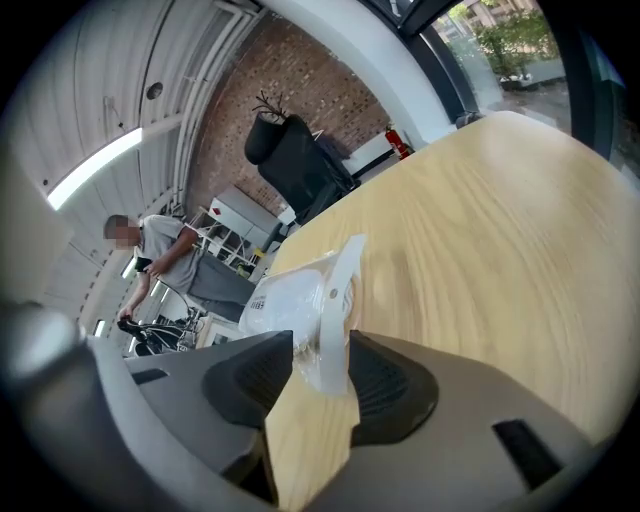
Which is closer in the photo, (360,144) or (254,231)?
(360,144)

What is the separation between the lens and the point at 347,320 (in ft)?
0.476

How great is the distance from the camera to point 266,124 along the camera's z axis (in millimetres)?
555

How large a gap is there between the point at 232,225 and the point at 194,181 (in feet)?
4.667

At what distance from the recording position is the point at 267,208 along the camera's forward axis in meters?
2.887

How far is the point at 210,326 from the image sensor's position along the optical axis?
0.711 m

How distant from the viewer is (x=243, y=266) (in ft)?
11.809

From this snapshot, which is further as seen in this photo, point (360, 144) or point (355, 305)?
point (360, 144)

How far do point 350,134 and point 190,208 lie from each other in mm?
3999

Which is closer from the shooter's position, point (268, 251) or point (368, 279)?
point (368, 279)

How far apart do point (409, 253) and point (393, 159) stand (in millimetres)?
2166

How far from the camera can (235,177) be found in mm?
2388

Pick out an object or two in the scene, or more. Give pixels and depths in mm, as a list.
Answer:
- insole (285,299): 157 mm

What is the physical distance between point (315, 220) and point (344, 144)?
6.818 feet

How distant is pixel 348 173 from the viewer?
198.8cm

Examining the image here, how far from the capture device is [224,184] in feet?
8.261

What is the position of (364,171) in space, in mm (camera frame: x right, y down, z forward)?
(630, -1275, 2018)

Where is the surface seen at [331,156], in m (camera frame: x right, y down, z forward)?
(0.128, -1.329, 1.769)
